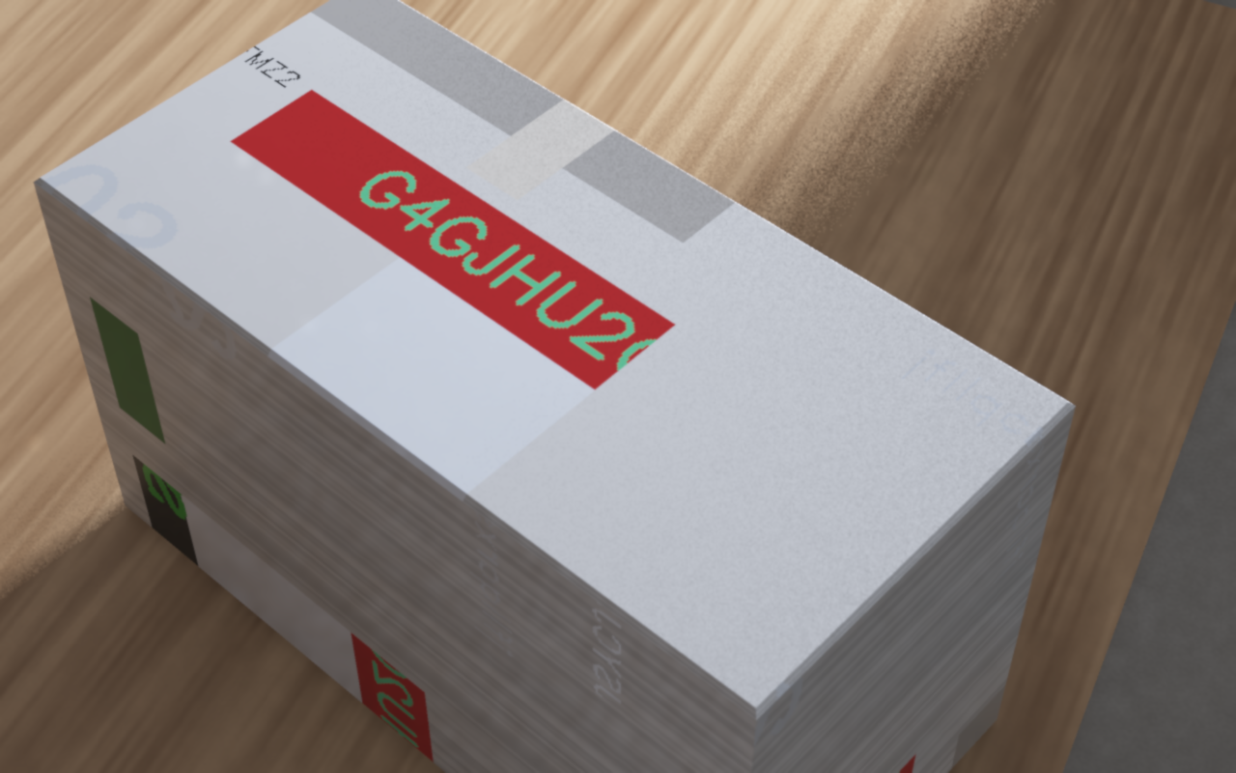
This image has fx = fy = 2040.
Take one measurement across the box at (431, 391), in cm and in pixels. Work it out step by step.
Physical size ≈ 15.9 cm
Opposite edges: (56, 167), (989, 726)
Apparent size = √((989 - 56)² + (726 - 167)²) = 1088 px
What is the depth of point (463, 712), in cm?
28.8
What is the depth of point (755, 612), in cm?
23.7
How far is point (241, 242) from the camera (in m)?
0.278
